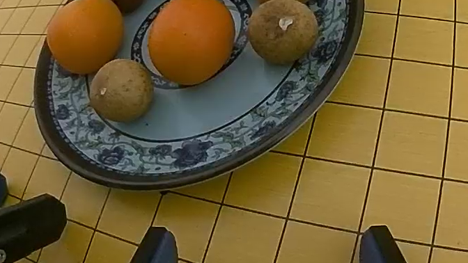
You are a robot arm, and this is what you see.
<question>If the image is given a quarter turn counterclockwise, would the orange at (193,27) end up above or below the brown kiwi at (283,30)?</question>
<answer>below</answer>
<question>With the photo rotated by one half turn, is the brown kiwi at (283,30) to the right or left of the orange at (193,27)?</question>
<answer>left</answer>
